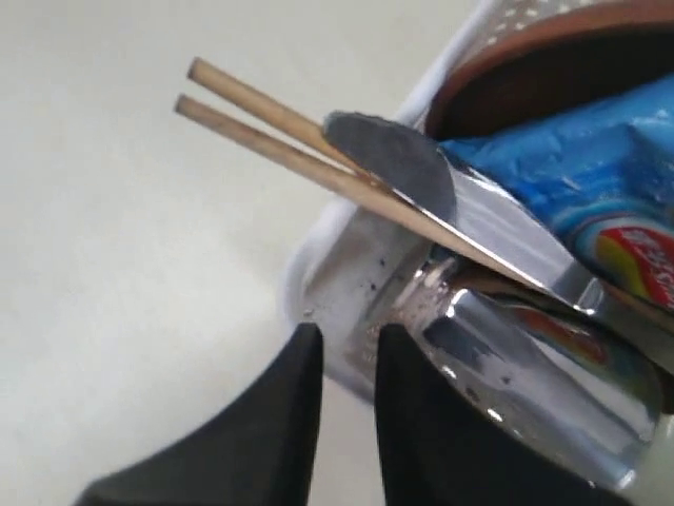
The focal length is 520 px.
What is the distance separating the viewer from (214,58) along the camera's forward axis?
0.22 metres

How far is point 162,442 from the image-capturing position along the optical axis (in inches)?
7.74

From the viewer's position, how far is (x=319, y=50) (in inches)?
8.96

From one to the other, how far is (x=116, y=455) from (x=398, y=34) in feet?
0.68

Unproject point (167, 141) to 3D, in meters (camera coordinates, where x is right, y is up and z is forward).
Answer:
(-0.068, 0.037, 0.212)

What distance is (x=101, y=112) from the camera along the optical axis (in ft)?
0.69

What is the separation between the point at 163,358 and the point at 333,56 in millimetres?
144

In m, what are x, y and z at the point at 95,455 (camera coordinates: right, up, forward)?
(-0.088, -0.082, 0.192)

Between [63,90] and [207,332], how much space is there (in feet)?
0.37

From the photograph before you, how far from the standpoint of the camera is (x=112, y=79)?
21.2 centimetres

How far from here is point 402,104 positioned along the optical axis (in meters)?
0.22

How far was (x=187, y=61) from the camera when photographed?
21.8 cm

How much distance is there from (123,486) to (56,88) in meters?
0.20

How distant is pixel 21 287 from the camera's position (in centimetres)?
19.6

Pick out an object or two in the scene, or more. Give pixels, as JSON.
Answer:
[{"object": "chopsticks", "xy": [264, 140]}]

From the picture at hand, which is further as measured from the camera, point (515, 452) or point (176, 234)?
point (176, 234)

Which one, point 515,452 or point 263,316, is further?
point 263,316
